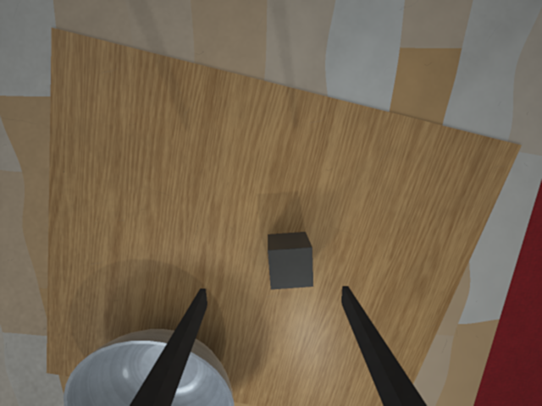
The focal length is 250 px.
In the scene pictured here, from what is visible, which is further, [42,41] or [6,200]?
[6,200]

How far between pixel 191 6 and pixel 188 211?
17.0cm

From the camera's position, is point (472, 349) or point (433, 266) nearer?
point (433, 266)

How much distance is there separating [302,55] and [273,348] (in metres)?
0.294

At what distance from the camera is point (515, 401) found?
1196 mm

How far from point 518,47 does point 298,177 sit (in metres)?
0.213

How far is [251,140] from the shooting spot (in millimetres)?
220

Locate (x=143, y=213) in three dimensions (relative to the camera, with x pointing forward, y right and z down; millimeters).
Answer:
(234, -121, 10)

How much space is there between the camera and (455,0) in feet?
0.650

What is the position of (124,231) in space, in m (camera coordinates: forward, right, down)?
(0.238, -0.141, 0.027)

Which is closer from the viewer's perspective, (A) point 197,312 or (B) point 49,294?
(A) point 197,312

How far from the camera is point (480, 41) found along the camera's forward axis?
0.206m

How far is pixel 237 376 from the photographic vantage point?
0.282 metres

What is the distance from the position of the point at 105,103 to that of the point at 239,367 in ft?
0.983

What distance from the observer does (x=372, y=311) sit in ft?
0.869

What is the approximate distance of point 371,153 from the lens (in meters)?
0.225

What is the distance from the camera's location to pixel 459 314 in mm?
269
